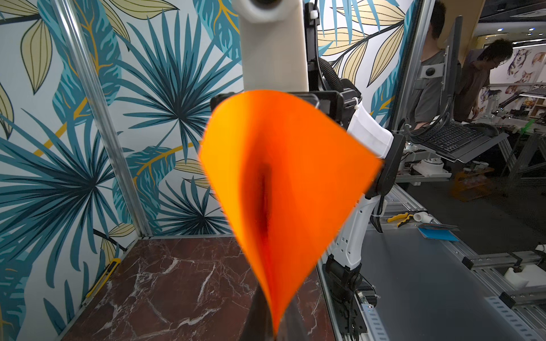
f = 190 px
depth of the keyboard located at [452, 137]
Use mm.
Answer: 662 mm
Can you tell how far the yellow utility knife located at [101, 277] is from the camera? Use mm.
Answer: 649 mm
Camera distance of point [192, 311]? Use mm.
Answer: 549 mm
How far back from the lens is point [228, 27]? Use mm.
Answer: 567 mm
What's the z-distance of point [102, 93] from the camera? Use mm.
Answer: 635 mm
